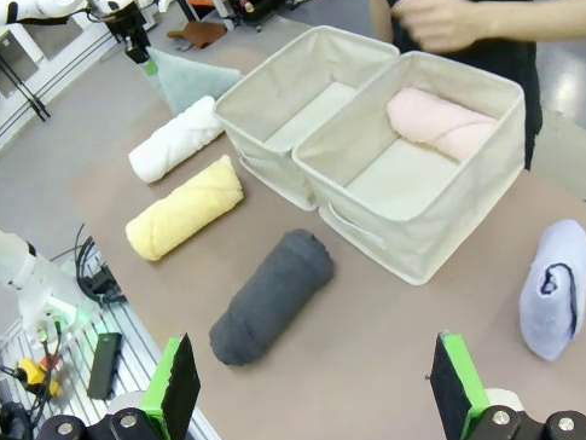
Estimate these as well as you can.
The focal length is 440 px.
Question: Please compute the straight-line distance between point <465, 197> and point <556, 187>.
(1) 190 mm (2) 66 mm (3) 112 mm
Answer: 1

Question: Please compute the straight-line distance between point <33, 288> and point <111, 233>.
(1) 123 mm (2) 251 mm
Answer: 2

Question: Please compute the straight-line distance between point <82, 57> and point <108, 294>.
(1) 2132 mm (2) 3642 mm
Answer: 2

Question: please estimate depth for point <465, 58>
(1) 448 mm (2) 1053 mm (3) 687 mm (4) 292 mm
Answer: 3

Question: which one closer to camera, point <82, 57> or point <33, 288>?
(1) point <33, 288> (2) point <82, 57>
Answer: 1

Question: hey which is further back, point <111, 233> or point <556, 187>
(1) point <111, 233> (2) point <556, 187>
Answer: 1

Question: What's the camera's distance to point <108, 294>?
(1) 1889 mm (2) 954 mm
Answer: 2

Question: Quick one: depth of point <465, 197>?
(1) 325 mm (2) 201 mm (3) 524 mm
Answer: 3

